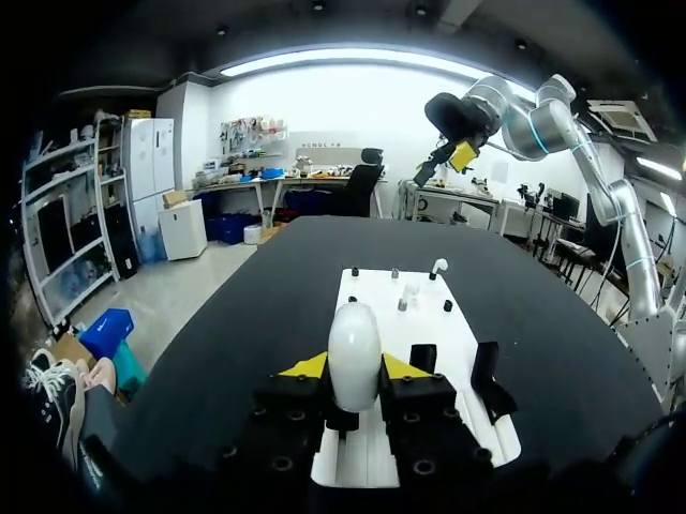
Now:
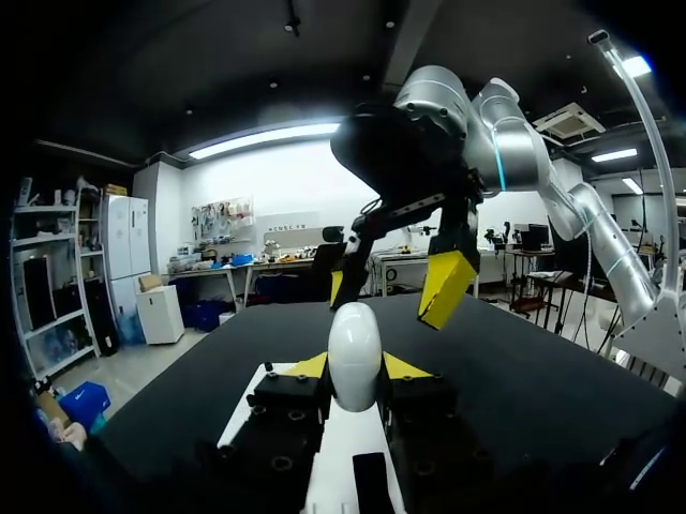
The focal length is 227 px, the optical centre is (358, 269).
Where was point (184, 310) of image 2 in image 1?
[209, 223]
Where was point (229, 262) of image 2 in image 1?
[259, 176]
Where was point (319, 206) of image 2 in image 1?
[358, 127]
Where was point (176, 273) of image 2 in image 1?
[201, 188]
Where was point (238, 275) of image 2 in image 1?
[267, 189]
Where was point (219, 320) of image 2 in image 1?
[243, 233]
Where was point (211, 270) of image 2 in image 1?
[239, 183]
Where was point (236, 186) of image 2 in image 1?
[270, 103]
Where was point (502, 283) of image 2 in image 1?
[524, 240]
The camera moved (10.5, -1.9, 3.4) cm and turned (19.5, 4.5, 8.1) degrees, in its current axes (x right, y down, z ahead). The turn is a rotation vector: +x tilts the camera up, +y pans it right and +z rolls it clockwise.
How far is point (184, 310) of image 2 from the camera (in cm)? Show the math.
Match in image 1: (209, 223)
Lens distortion: too large to triangulate
Estimated depth ≈ 224.7 cm
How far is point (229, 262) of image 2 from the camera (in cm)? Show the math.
Match in image 1: (259, 176)
Lens distortion: too large to triangulate
Estimated depth ≈ 264.9 cm
